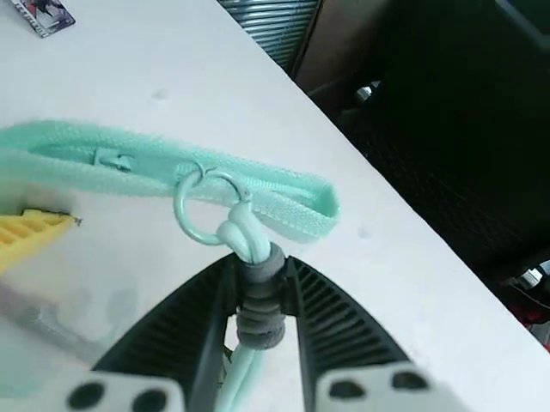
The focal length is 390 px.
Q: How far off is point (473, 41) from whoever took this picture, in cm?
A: 66.9cm.
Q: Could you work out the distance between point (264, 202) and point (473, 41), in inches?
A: 26.7in.
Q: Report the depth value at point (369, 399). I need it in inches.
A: 2.9in.
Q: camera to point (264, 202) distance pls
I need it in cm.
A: 15.1cm.
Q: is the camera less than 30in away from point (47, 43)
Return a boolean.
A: True
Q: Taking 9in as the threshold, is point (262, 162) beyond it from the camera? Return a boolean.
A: True
